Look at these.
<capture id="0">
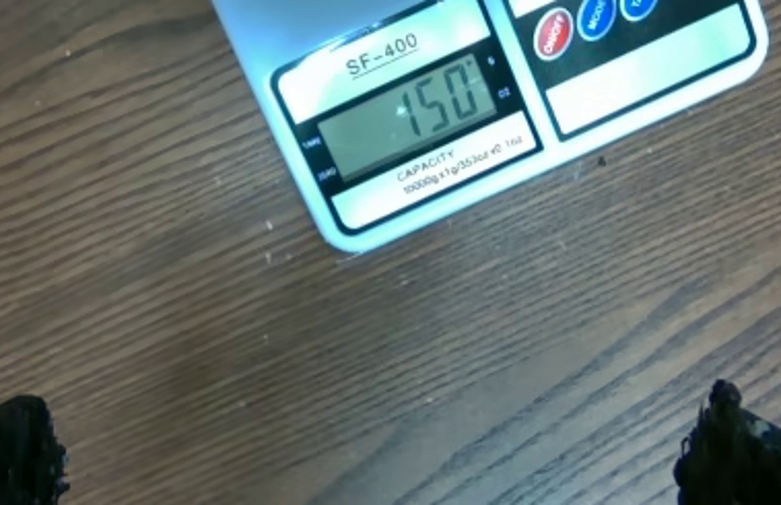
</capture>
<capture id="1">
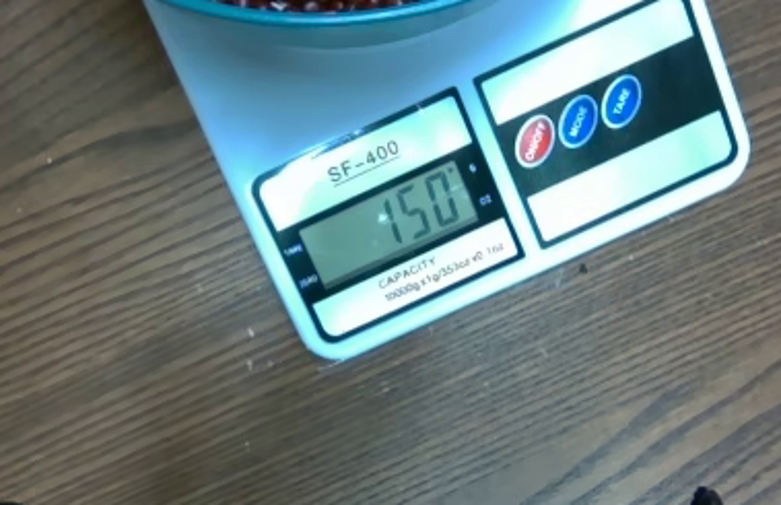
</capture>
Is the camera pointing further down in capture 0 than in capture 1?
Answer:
yes
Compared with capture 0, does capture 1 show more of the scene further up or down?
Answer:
up
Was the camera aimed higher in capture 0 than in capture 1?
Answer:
no
